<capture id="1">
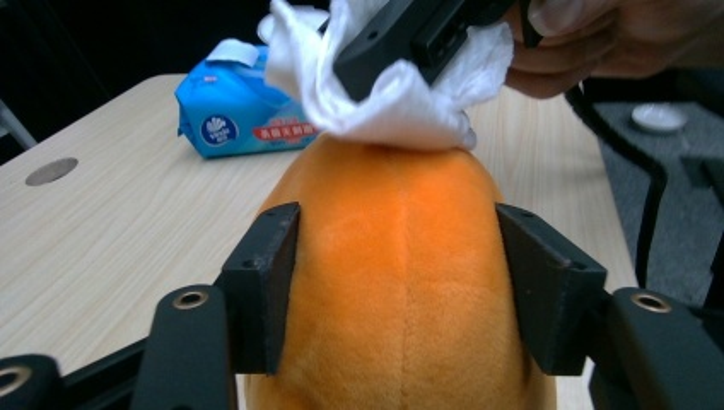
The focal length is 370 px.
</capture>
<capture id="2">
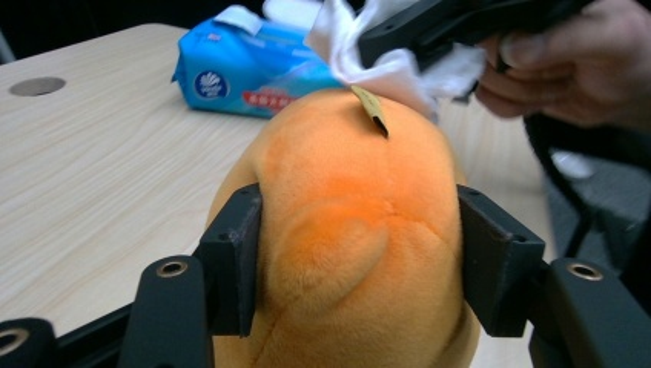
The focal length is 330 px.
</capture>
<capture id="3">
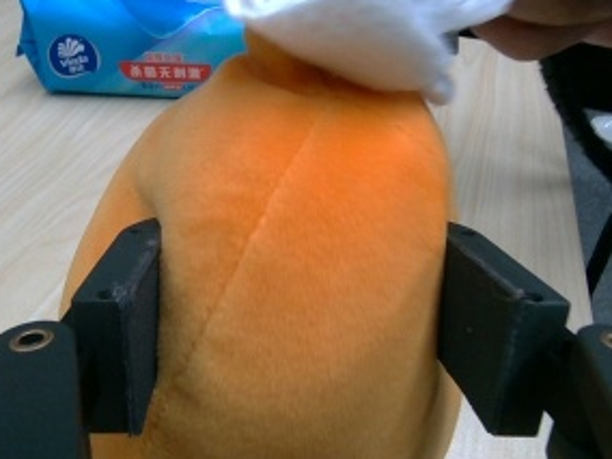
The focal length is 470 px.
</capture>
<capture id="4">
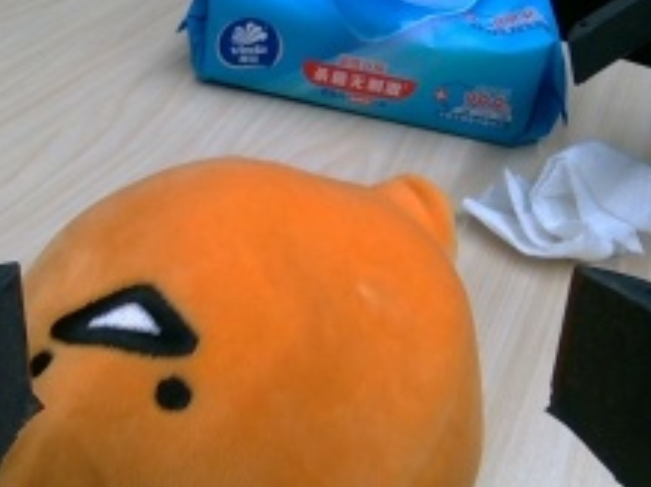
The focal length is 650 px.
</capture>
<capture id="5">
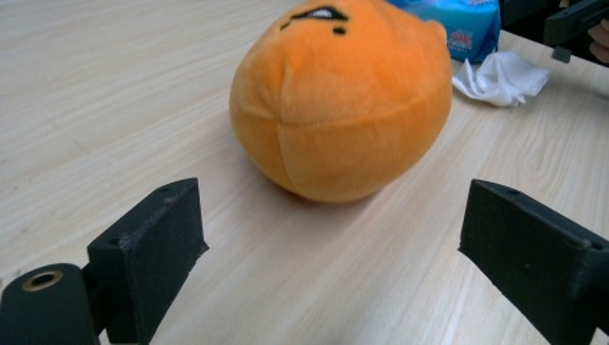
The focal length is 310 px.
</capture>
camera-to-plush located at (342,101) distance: 12.9 centimeters
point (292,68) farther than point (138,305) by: 6.5 centimeters
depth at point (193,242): 8.8 centimeters
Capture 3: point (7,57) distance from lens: 35.2 centimeters
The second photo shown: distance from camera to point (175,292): 6.0 centimeters
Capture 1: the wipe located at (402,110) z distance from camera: 8.7 centimeters
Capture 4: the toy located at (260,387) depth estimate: 10.8 centimeters
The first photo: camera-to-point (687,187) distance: 110.6 centimeters
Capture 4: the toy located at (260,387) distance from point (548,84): 29.3 centimeters
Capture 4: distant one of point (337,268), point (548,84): point (548,84)
